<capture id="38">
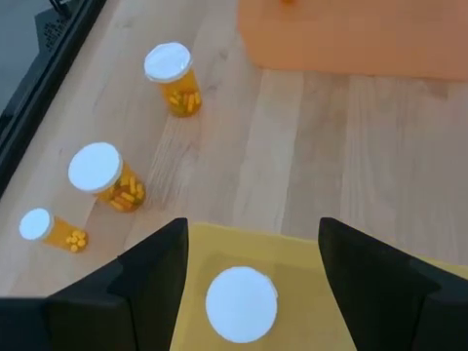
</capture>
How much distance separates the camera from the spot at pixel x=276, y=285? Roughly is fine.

Roughly 26 centimeters.

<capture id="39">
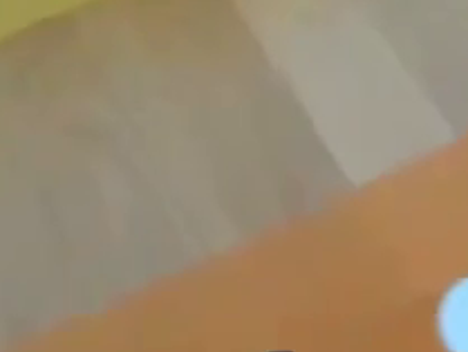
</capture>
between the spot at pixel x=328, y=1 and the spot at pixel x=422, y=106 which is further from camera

The spot at pixel x=328, y=1.

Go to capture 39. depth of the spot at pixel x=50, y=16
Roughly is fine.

Roughly 36 centimeters.

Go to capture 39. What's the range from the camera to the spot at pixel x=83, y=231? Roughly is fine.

Roughly 29 centimeters.

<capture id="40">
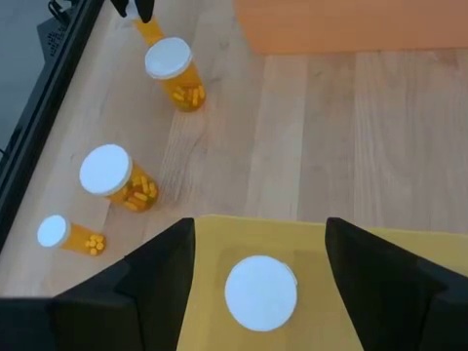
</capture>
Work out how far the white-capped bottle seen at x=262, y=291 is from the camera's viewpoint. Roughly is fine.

Roughly 19 centimeters.

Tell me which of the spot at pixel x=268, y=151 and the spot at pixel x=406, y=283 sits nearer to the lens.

The spot at pixel x=406, y=283.

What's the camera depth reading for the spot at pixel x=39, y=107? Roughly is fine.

Roughly 37 centimeters.

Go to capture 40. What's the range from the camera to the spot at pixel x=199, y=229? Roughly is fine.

Roughly 22 centimeters.

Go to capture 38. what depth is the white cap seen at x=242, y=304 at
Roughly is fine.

Roughly 19 centimeters.

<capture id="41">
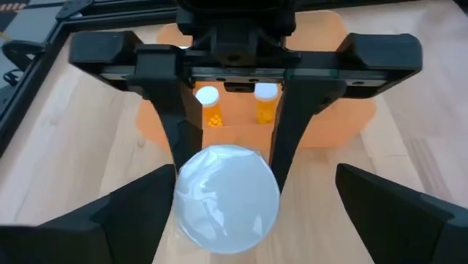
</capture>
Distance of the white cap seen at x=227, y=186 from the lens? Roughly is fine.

Roughly 10 centimeters.

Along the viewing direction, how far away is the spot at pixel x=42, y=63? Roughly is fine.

Roughly 40 centimeters.

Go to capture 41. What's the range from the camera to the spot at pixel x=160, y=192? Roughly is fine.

Roughly 9 centimeters.

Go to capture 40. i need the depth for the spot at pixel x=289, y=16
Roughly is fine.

Roughly 30 centimeters.

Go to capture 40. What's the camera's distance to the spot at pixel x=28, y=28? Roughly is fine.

Roughly 193 centimeters.

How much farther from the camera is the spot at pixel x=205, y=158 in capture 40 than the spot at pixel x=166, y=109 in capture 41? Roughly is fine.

19 centimeters.

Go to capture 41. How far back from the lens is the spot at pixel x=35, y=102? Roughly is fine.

Roughly 37 centimeters.

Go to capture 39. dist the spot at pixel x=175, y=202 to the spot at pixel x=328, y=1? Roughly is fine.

Roughly 12 centimeters.

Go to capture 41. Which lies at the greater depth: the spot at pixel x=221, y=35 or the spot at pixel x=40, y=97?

The spot at pixel x=40, y=97.

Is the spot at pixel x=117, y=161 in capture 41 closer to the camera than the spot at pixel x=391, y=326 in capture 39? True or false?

False.

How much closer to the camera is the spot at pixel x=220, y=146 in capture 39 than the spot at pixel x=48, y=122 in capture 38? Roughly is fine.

7 centimeters.

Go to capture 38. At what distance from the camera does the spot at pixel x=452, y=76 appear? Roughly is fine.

Roughly 31 centimeters.

